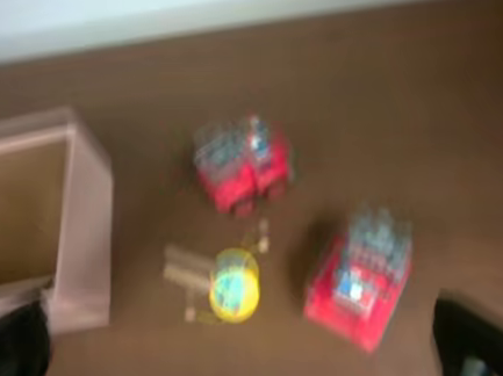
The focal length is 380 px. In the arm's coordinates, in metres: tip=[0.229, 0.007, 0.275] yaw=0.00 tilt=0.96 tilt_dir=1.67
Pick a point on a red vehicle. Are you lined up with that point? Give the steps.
Red vehicle: at (242, 153)
Going straight down, the gripper lands at: (272, 374)
Offset right in the picture ≈ -0.019 m
Offset up in the picture ≈ 0.196 m
Picture right, in the arm's axes = (cos(yaw), sin(yaw)) = (cos(0.00), sin(0.00)) = (1.000, 0.000)
Picture up, in the arm's axes = (-sin(yaw), cos(yaw)) = (0.000, 1.000)
Move = offset right × picture right + offset up × picture up = -0.019 × (1.000, 0.000) + 0.196 × (0.000, 1.000) = (-0.019, 0.196) m
New position = tip + move = (0.229, 0.007) + (-0.019, 0.196) = (0.210, 0.203) m
Distance to move = √((-0.019)² + 0.196²) = 0.197 m
Lined up (within 0.02 m)? 0.197 ≥ 0.02, so no
